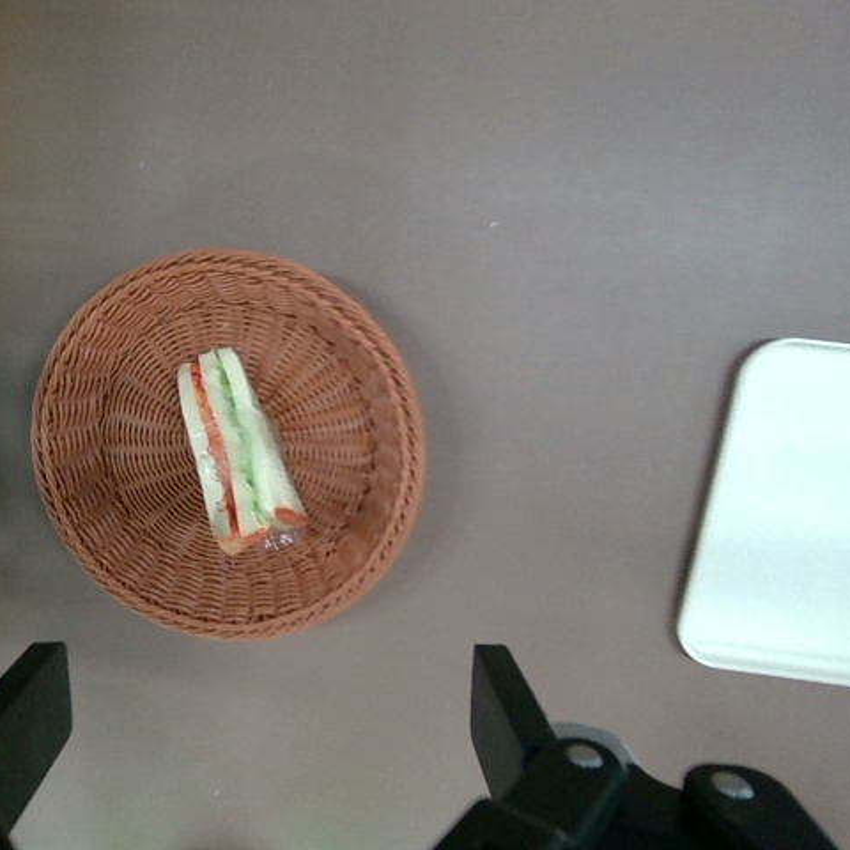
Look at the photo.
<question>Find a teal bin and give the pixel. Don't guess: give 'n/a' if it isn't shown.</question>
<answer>n/a</answer>
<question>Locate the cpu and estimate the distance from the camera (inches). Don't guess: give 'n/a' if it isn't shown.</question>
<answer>n/a</answer>
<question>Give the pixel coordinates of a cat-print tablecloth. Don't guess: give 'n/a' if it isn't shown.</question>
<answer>n/a</answer>
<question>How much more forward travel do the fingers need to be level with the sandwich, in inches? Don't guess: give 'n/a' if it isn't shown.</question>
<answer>11.8 in.</answer>
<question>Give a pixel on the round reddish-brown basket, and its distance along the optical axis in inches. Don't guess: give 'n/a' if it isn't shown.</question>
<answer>(108, 514), 21.8 in</answer>
